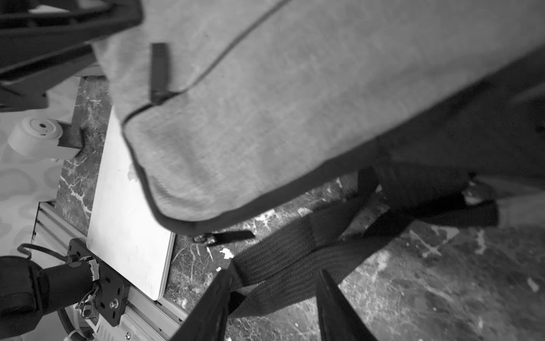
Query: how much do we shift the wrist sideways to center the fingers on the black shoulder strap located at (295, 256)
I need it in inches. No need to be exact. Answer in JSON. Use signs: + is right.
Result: {"right_in": 1}
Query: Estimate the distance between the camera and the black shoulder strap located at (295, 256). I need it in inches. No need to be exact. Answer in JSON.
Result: {"answer_in": 7}
